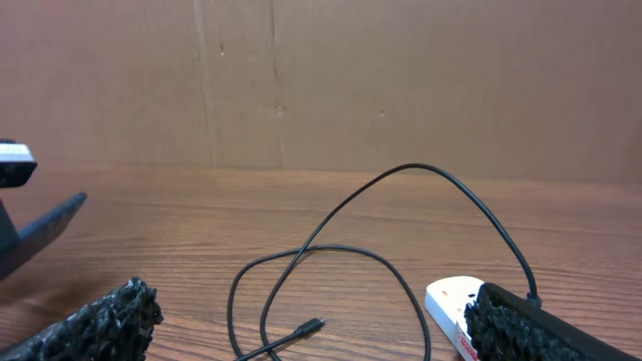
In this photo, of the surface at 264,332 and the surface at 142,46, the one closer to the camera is the surface at 264,332.
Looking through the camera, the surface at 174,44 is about 594 millimetres away.
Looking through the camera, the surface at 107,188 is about 596 millimetres away.
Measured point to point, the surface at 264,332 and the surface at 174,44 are 532 millimetres apart.
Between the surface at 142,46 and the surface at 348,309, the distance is 592 millimetres.
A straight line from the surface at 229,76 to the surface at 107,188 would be 304 millimetres long.
